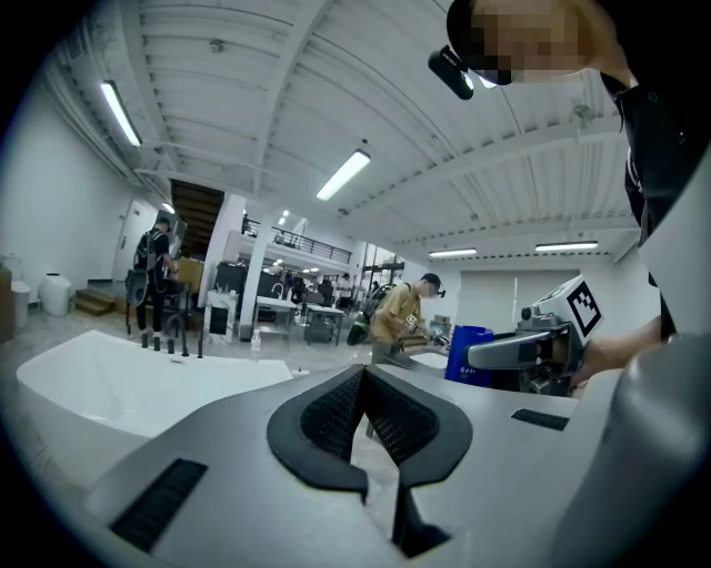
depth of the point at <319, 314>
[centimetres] About 367 cm.
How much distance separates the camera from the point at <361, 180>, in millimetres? That's 2292 mm.
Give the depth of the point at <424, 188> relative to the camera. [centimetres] Around 195 cm.
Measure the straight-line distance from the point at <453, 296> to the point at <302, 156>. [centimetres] I'd say 517 cm.
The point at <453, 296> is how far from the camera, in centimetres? About 483 cm.
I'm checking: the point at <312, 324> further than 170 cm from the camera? Yes.
